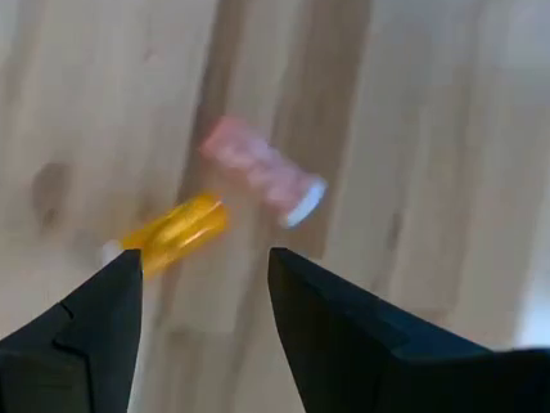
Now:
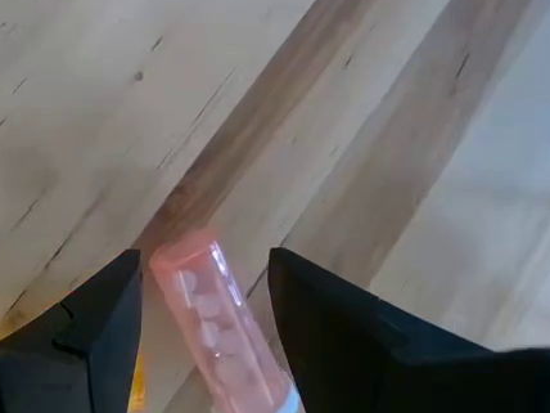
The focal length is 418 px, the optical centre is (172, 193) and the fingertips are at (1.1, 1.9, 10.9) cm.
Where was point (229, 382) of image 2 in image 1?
[276, 199]
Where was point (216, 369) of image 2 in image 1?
[266, 196]
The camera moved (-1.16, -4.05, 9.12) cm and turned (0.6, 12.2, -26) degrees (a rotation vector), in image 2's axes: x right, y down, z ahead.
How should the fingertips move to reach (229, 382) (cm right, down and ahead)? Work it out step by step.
Same point in image 1: (276, 199)
Lens distortion: small
With the camera's turn undone = (276, 199) rotated by (-0.6, -12.2, 26) degrees = (174, 227)
Shift in y = 227 - 382 = -155 px
Pixels from centre = 227 - 193 = 34 px
Depth = (focal length * move down - pixels from centre * move ahead) / shift = (418 * (-4.05) - 34 * 9.12) / (-155) = (-1692.9 - 310.08) / (-155) = -2002.98 / (-155) = 12.9 cm
Right of the camera = (x - centre x) * depth / focal length = (229 - 172) * 12.9 / 418 = 1.8 cm
Down from the camera = (y - centre y) * depth / focal length = (382 - 193) * 12.9 / 418 = 5.8 cm
From the fingertips = (right, down, depth) - fingertips = (1.8, 5.8, 12.9) - (1.1, 1.9, 10.9) = (0.7, 3.9, 2.0) cm
Would closing now pinch that exact spot? no
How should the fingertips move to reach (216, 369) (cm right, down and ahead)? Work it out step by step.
Same point in image 1: (266, 196)
Lens distortion: small
With the camera's turn undone = (266, 196) rotated by (-0.6, -12.2, 26) degrees = (167, 220)
Shift in y = 220 - 369 = -149 px
Pixels from centre = 220 - 193 = 27 px
Depth = (focal length * move down - pixels from centre * move ahead) / shift = (418 * (-4.05) - 27 * 9.12) / (-149) = (-1692.9 - 246.24) / (-149) = -1939.14 / (-149) = 13.0 cm
Right of the camera = (x - centre x) * depth / focal length = (216 - 172) * 13.0 / 418 = 1.4 cm
Down from the camera = (y - centre y) * depth / focal length = (369 - 193) * 13.0 / 418 = 5.5 cm
From the fingertips = (right, down, depth) - fingertips = (1.4, 5.5, 13.0) - (1.1, 1.9, 10.9) = (0.3, 3.6, 2.1) cm
Would closing now pinch that exact spot? no
